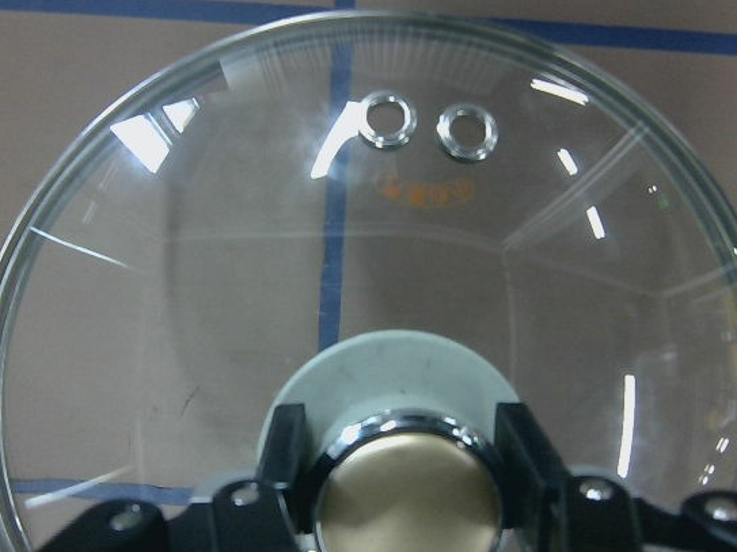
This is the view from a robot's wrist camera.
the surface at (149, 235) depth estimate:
29 cm
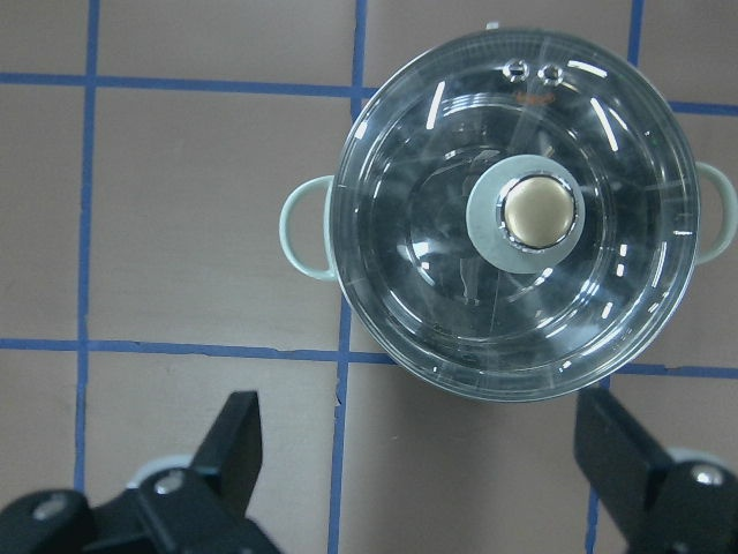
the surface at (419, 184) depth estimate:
38 cm
